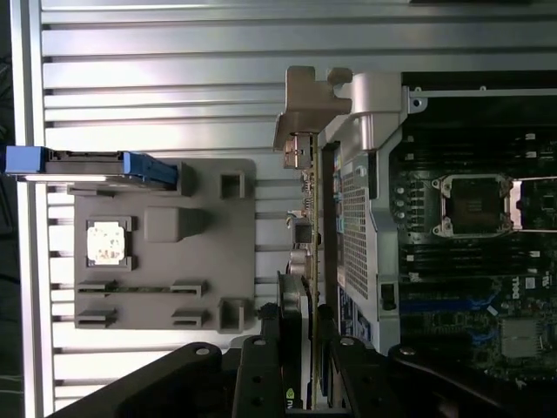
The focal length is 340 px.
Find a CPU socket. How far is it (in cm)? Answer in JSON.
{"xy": [474, 199], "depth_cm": 40.4}
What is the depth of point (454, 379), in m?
0.09
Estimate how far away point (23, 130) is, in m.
0.42
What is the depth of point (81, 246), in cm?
40.9
